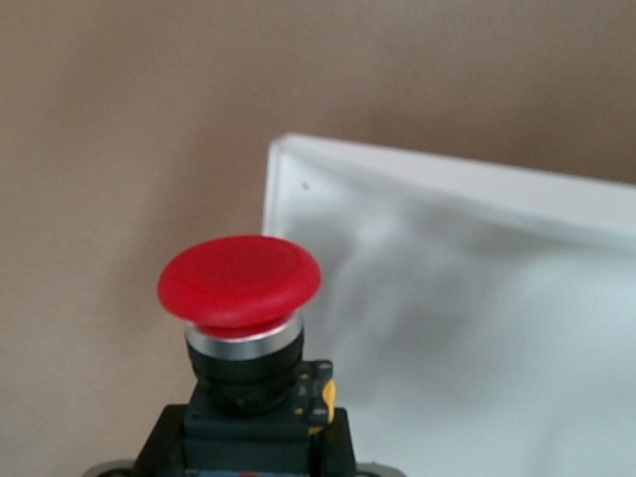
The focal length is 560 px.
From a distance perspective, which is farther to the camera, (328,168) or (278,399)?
(328,168)

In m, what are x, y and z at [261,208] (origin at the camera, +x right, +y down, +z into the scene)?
(-0.036, -0.019, 0.352)

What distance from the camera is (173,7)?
316 mm

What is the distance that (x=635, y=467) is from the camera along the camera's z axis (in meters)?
0.252

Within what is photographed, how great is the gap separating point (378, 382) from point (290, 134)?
15.3 cm

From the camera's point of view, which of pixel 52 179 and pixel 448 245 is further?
pixel 52 179

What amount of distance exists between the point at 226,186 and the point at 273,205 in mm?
125

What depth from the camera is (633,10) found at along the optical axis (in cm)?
28.3

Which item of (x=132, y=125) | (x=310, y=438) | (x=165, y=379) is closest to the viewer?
(x=310, y=438)

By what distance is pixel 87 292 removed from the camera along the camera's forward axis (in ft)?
1.302

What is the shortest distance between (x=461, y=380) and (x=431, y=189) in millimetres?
92

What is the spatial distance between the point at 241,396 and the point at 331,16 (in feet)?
0.773

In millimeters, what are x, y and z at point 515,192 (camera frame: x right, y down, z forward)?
(75, -18, 216)

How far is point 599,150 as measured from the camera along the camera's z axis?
30.9 centimetres

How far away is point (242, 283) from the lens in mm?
128

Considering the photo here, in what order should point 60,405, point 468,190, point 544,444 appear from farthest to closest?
point 60,405 > point 544,444 > point 468,190

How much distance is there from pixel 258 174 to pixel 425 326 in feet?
0.493

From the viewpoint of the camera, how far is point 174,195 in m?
0.358

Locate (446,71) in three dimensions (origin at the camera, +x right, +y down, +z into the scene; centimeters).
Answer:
(7.0, -9.1, 30.7)

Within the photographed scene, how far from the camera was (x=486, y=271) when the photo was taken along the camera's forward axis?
22.9cm

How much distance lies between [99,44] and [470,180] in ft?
0.785

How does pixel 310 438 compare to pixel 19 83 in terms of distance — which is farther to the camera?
pixel 19 83

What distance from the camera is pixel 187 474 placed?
0.140 metres
